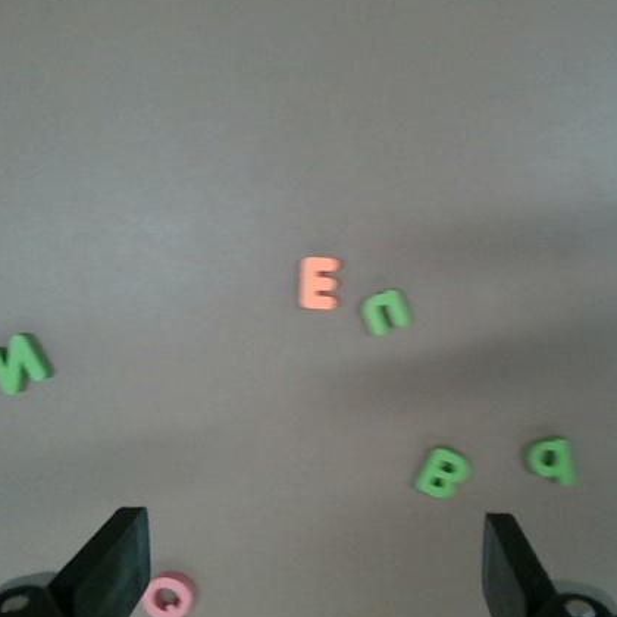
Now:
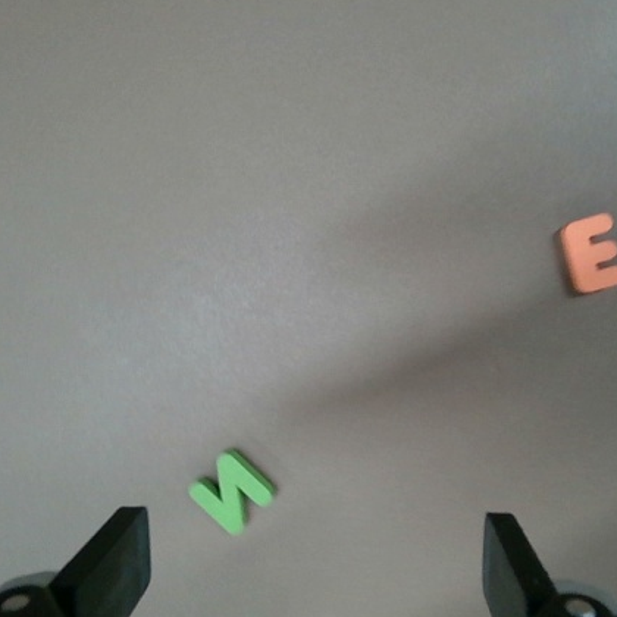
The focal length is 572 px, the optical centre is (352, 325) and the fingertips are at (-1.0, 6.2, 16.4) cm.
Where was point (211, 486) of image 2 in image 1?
[1, 355]
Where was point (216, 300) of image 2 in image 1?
[49, 222]
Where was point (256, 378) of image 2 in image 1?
[61, 287]
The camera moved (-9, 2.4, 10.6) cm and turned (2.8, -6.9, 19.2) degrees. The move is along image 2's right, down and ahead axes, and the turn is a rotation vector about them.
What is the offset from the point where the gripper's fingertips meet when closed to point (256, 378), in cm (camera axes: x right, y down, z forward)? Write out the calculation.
Same point in image 1: (61, 287)
Lens distortion: small
Corrected for the turn = (61, 287) rotated by (-2.8, 6.9, -19.2) degrees = (149, 398)
Parallax in x = 149 - 256 = -107 px
Pixels from centre = 149 - 352 = -203 px
Depth = (focal length * move right - pixels from centre * move ahead) / parallax = (572 * (-9) - (-203) * 10.6) / (-107) = (-5148 - (-2151.8)) / (-107) = -2996.2 / (-107) = 28.0 cm
Right of the camera = (x - centre x) * depth / focal length = (256 - 352) * 28.0 / 572 = -4.7 cm
Down from the camera = (y - centre y) * depth / focal length = (378 - 325) * 28.0 / 572 = 2.6 cm
Offset = (right, down, depth) - fingertips = (-4.7, 2.6, 28.0) - (-1.0, 6.2, 16.4) = (-3.7, -3.6, 11.6) cm
Would closing now pinch that exact spot? no
